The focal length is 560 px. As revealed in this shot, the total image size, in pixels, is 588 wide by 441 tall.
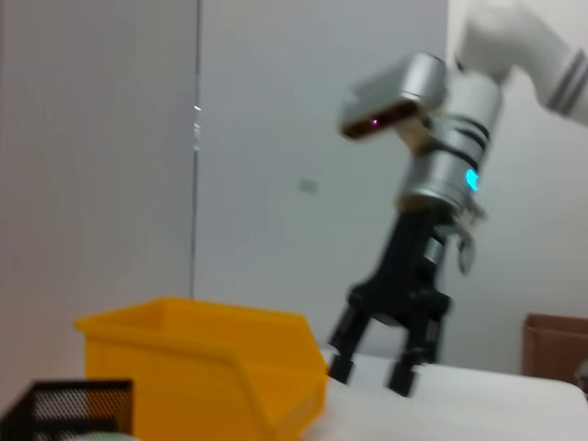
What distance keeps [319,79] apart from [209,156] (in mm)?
223

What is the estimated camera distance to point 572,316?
2.542m

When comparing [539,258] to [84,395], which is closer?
[84,395]

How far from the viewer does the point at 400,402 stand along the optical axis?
67.3 cm

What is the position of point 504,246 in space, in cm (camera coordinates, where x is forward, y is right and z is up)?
(258.8, 99.6, -10.9)

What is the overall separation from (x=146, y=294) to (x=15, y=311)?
251 millimetres

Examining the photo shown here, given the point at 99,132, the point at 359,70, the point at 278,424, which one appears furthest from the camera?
the point at 359,70

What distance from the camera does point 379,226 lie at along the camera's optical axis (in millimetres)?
883

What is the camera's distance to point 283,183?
36.23 inches

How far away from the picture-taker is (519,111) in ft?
8.291

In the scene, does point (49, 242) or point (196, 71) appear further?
point (196, 71)

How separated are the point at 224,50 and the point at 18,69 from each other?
0.408 metres

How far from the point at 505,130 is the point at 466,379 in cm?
203.5

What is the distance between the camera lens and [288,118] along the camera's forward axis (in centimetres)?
91.0

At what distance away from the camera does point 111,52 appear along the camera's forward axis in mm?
728

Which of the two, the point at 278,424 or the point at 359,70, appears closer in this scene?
the point at 278,424

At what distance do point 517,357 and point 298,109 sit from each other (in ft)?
7.092

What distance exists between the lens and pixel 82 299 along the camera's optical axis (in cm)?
69.9

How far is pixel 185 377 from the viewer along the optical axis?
49.8 centimetres

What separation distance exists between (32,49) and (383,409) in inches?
21.84

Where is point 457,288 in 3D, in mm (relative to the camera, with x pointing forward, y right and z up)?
(2647, 800, -311)

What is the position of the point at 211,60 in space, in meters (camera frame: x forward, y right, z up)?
(0.938, -0.127, 0.272)

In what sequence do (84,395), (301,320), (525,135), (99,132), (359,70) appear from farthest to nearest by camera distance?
(525,135) > (359,70) > (99,132) > (301,320) > (84,395)
